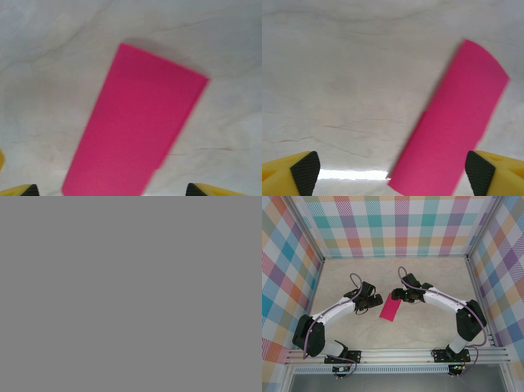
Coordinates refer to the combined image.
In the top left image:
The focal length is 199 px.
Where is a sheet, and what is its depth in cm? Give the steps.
Pixel: (136, 133)
Opposite edges: (87, 122), (165, 157)
Apparent size = √((165 - 87)² + (157 - 122)²) = 85 px
Actual size ≈ 9.6 cm
Depth = focal length × actual size / apparent size = 199 × 9.6 / 85 = 22.5 cm
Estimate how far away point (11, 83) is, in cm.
30.0
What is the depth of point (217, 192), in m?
0.078
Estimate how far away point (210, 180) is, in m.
0.176
